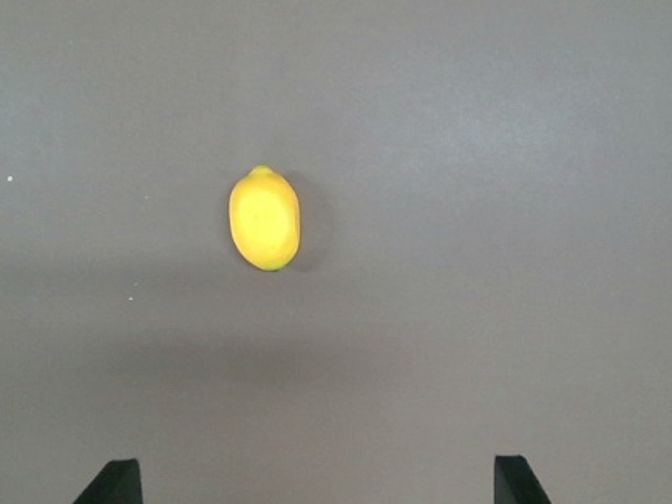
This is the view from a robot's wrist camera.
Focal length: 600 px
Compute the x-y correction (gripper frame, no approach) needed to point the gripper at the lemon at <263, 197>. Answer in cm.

The alignment correction needed for the lemon at <263, 197> in gripper coordinates is 6.6 cm to the left and 6.4 cm up.

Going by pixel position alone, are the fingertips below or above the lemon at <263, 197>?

In the picture, the fingertips are below the lemon at <263, 197>.

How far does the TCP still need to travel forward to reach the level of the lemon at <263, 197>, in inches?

The along-axis distance from the fingertips to the lemon at <263, 197> works out to 14.0 in.

